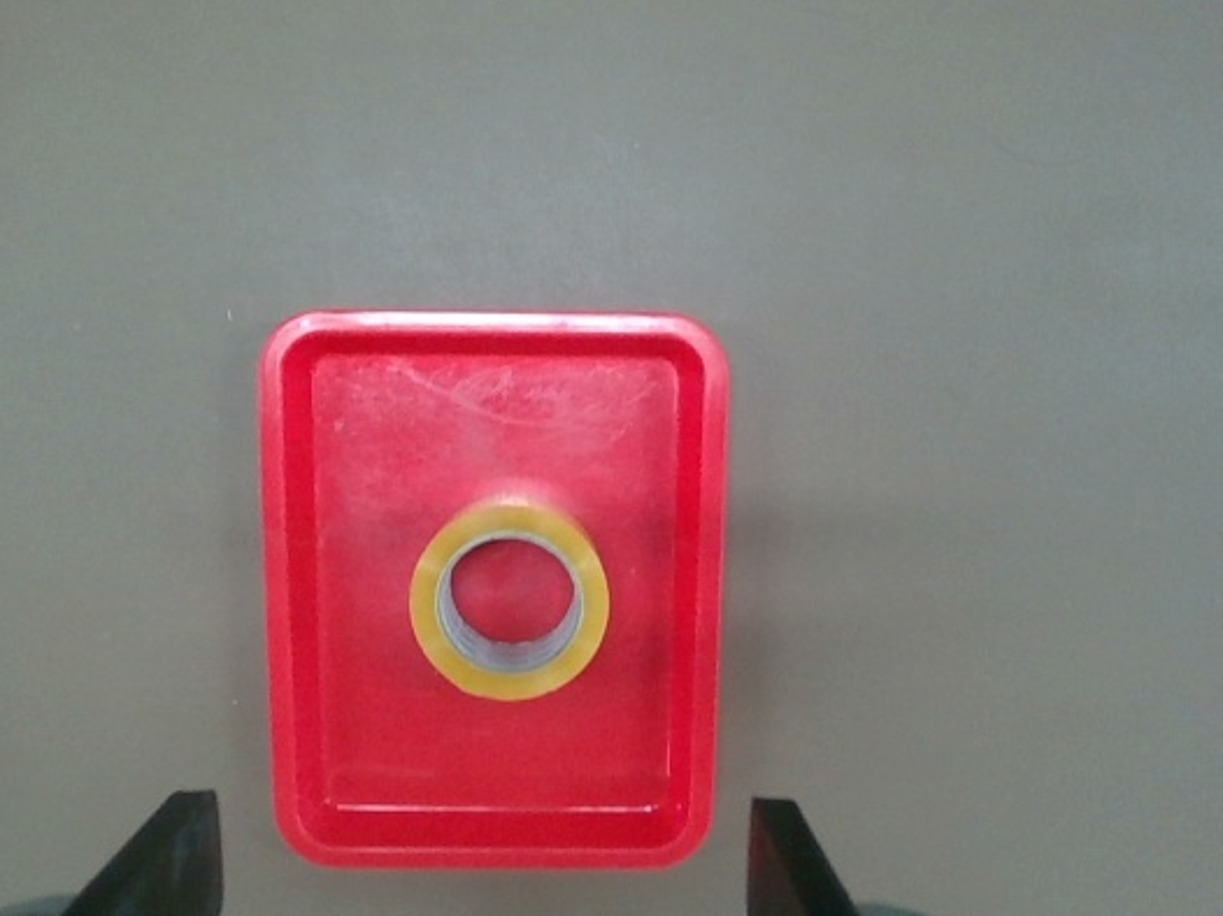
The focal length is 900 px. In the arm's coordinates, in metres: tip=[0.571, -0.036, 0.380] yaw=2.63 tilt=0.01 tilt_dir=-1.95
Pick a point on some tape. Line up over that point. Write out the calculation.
Tape: pixel (487, 668)
Spot straight below the gripper: (528, 536)
Error right in the image ≈ -0.024 m
Error up in the image ≈ -0.075 m
Image right, in the arm's axes = (cos(yaw), sin(yaw)) = (cos(2.63), sin(2.63)) = (-0.872, 0.490)
Image up, in the arm's axes = (-sin(yaw), cos(yaw)) = (-0.490, -0.872)
Move = error right × image right + error up × image up = -0.024 × (-0.872, 0.490) + (-0.075) × (-0.490, -0.872) = (0.058, 0.054) m
Target = tip + move = (0.571, -0.036) + (0.058, 0.054) = (0.629, 0.018) m
Distance to move = √(0.058² + 0.054²) = 0.079 m
Already lined up (within 0.02 m)? 0.079 ≥ 0.02, so no
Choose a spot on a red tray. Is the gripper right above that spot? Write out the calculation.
Red tray: pixel (410, 424)
Spot straight below the gripper: (528, 536)
Error right in the image ≈ -0.070 m
Error up in the image ≈ 0.062 m
Image right, in the arm's axes = (cos(yaw), sin(yaw)) = (cos(2.63), sin(2.63)) = (-0.872, 0.490)
Image up, in the arm's axes = (-sin(yaw), cos(yaw)) = (-0.490, -0.872)
Move = error right × image right + error up × image up = -0.070 × (-0.872, 0.490) + 0.062 × (-0.490, -0.872) = (0.031, -0.088) m
Target = tip + move = (0.571, -0.036) + (0.031, -0.088) = (0.602, -0.124) m
Distance to move = √(0.031² + (-0.088)²) = 0.093 m
Lined up (within 0.02 m)? 0.093 ≥ 0.02, so no
